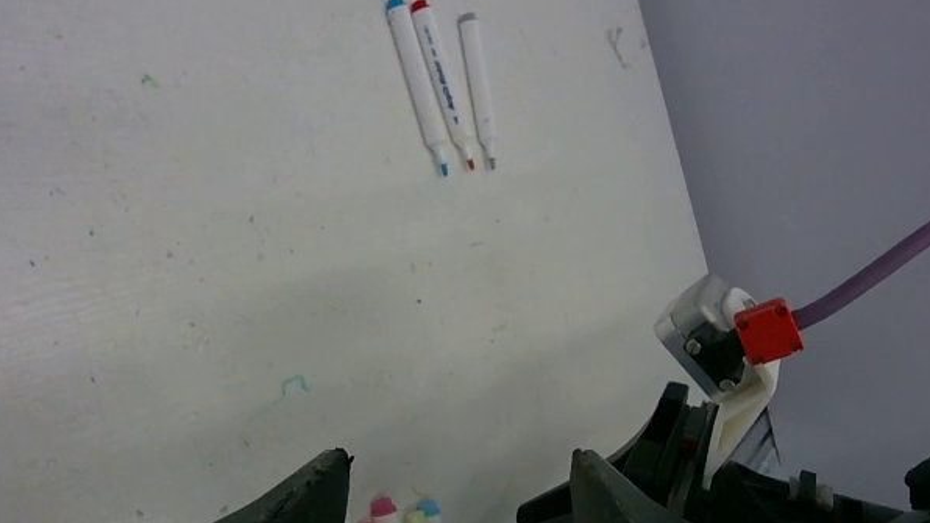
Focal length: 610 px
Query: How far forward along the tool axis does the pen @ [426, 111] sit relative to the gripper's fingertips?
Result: 29.0cm
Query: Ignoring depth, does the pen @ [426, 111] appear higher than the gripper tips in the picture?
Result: yes
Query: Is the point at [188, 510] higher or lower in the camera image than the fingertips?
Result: lower
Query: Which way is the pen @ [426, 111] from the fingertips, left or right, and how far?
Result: 3.7cm left
